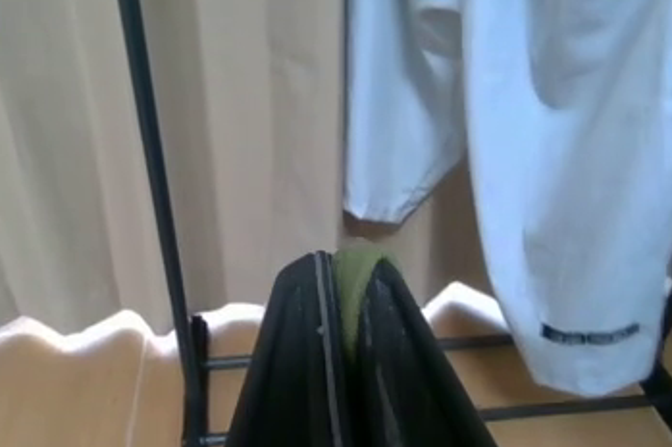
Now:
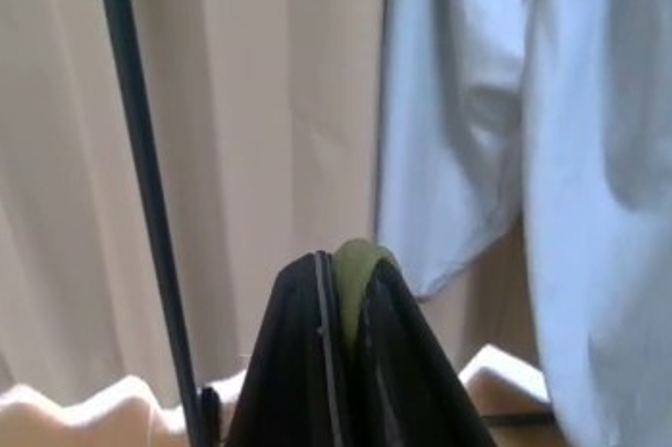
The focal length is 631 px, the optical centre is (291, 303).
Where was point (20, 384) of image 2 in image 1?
[24, 316]
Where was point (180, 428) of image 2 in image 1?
[171, 352]
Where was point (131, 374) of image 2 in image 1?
[126, 308]
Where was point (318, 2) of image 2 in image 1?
out of view
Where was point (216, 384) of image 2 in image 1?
[205, 314]
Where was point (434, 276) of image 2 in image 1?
[400, 202]
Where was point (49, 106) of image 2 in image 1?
[54, 42]
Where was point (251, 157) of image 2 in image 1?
[234, 93]
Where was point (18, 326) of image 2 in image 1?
[23, 254]
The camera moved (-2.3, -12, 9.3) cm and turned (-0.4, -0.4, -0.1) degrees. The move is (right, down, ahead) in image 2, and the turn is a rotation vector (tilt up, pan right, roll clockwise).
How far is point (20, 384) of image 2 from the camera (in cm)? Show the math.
In image 1: (24, 316)
Lens distortion: small
Corrected for the turn = (24, 316) rotated by (0.4, 0.4, 0.1) degrees = (29, 311)
Parallax in y = 311 − 384 = -73 px
Pixels from centre = 311 − 303 = 8 px
Depth = (focal length × move down − pixels from centre × move ahead) ÷ parallax = (631 × (-12) − 8 × 9.3) ÷ (-73) = (-7572 − 74.4) ÷ (-73) = -7646.4 ÷ (-73) = 104.7 cm
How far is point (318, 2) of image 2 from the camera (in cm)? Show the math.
In image 1: out of view, so can't triangulate
Depth by eye ≈ 62.5 cm
